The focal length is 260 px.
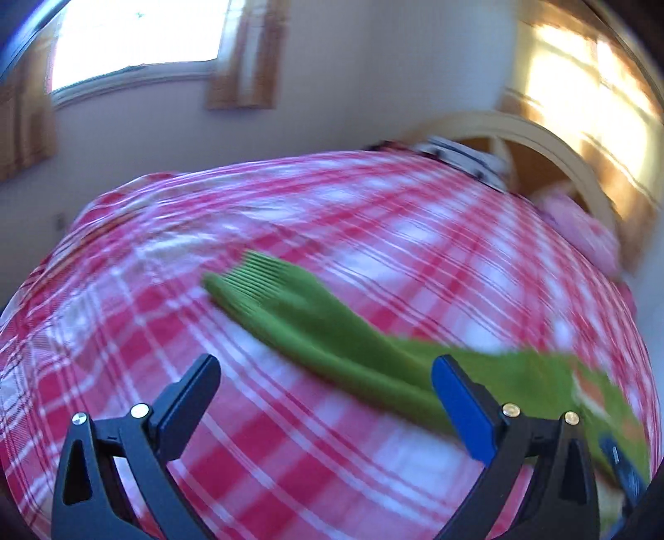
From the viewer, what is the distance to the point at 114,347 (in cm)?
15.3

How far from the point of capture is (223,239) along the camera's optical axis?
28.5cm

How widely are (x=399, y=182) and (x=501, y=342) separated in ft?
1.73

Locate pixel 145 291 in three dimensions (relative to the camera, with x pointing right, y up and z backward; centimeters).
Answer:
(-17.6, -0.8, -20.4)

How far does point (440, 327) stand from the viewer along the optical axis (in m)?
0.24

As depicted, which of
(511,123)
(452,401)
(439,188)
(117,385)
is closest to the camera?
(452,401)

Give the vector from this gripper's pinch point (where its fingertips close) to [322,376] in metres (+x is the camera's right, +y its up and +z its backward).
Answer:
(-0.001, -0.034, -0.048)

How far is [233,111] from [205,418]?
1.45 m

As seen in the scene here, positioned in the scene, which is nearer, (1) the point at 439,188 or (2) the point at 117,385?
(2) the point at 117,385

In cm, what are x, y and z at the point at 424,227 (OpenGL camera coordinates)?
(18.0, 10.0, -42.2)

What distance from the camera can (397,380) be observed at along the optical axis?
17.3 cm

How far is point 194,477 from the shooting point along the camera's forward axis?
0.340 ft

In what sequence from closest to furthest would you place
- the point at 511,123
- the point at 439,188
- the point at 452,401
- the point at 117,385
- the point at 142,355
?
the point at 452,401 < the point at 117,385 < the point at 142,355 < the point at 439,188 < the point at 511,123

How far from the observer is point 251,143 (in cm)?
127.5

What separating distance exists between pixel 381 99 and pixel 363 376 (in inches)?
84.68

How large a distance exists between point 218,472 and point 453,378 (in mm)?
140

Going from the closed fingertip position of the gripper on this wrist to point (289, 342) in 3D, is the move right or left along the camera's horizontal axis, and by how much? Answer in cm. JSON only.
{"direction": "left", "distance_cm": 2.6}

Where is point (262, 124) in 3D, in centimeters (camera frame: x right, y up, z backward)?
(-36.4, 93.2, -124.9)

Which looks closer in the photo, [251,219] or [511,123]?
[251,219]

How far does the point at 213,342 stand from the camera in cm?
18.2

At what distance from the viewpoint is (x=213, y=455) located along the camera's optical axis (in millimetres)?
118

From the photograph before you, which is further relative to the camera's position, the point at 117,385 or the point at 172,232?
the point at 172,232

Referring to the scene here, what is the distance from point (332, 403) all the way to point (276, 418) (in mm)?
41

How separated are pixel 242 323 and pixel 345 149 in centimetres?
206.7

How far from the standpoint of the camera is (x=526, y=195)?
1.20 m

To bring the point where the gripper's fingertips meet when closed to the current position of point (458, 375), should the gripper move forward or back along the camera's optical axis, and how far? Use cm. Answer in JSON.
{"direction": "back", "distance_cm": 4.5}

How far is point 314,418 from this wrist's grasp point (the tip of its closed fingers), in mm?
60
